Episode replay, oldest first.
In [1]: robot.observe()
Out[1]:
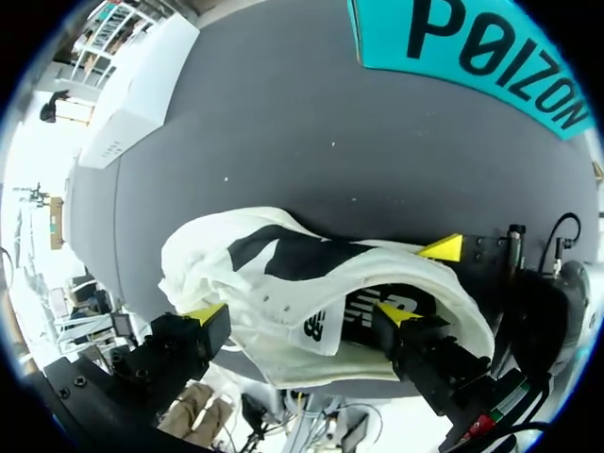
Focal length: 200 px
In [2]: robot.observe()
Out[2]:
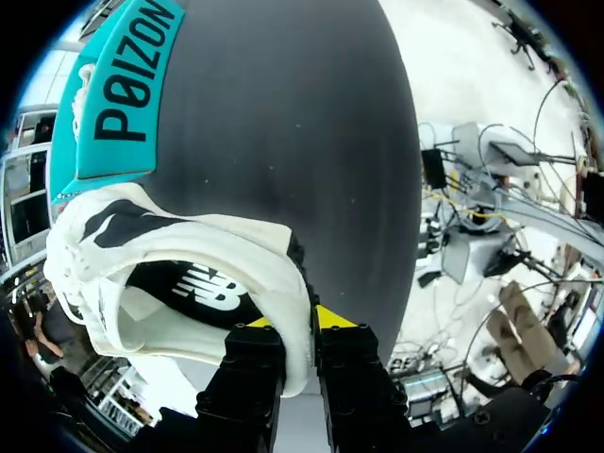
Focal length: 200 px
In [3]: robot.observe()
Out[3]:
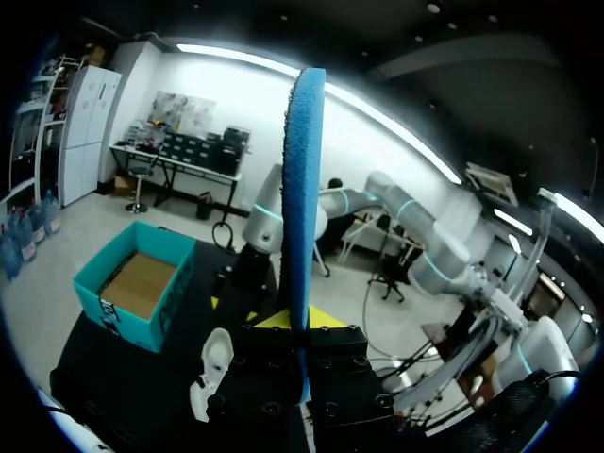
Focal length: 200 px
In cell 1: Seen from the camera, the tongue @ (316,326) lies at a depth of 4 inches.
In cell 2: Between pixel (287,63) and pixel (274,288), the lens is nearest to pixel (274,288).
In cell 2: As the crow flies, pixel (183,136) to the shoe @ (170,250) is 10 inches.
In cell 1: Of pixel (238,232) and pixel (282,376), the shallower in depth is pixel (282,376).
